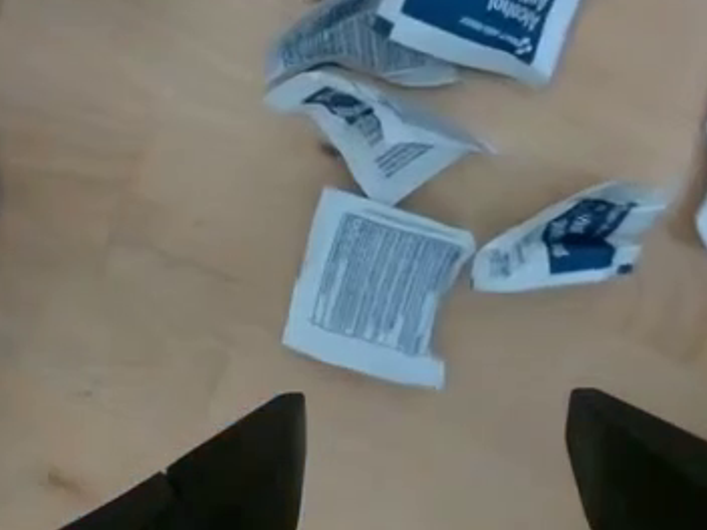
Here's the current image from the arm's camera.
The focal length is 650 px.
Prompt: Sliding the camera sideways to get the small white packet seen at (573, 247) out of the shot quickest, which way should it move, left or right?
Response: left

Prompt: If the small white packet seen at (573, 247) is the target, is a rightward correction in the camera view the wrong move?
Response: no

